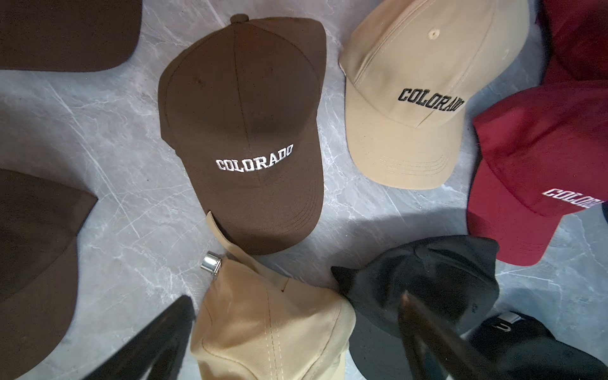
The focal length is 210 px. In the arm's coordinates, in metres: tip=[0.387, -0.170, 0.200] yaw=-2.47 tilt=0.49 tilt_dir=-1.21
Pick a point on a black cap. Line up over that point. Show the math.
Black cap: at (442, 268)
Going straight down, the gripper lands at: (276, 232)
Error right in the picture ≈ 0.195 m
Error up in the picture ≈ -0.042 m
Picture right, in the arm's axes = (cos(yaw), sin(yaw)) = (cos(-2.47), sin(-2.47)) = (-0.783, -0.622)
Picture up, in the arm's axes = (-sin(yaw), cos(yaw)) = (0.622, -0.783)
Move = error right × picture right + error up × picture up = 0.195 × (-0.783, -0.622) + (-0.042) × (0.622, -0.783) = (-0.179, -0.088) m
New position = tip + move = (0.387, -0.170) + (-0.179, -0.088) = (0.208, -0.258) m
Distance to move = √((-0.179)² + (-0.088)²) = 0.199 m
Lined up already (within 0.02 m)? 0.199 ≥ 0.02, so no
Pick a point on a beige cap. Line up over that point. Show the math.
Beige cap: at (425, 52)
Going straight down, the gripper lands at: (276, 232)
Error right in the picture ≈ 0.143 m
Error up in the picture ≈ 0.174 m
Picture right, in the arm's axes = (cos(yaw), sin(yaw)) = (cos(-2.47), sin(-2.47)) = (-0.783, -0.622)
Picture up, in the arm's axes = (-sin(yaw), cos(yaw)) = (0.622, -0.783)
Move = error right × picture right + error up × picture up = 0.143 × (-0.783, -0.622) + 0.174 × (0.622, -0.783) = (-0.004, -0.225) m
New position = tip + move = (0.387, -0.170) + (-0.004, -0.225) = (0.383, -0.395) m
Distance to move = √((-0.004)² + (-0.225)²) = 0.225 m
Lined up already (within 0.02 m)? 0.225 ≥ 0.02, so no
